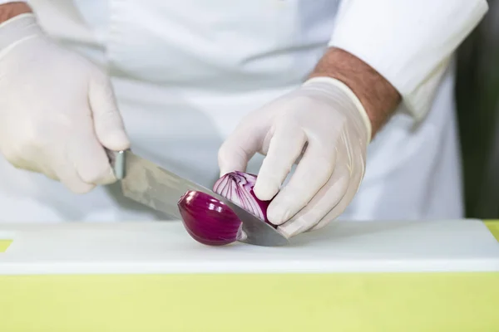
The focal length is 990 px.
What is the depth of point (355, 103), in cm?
104.2
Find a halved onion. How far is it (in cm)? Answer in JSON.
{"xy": [218, 213], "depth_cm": 90.3}
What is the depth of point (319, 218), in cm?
95.7
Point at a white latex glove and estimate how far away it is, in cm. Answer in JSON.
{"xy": [315, 162], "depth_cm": 94.1}
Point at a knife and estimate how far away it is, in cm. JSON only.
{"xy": [172, 189], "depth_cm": 98.1}
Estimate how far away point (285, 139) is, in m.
0.939
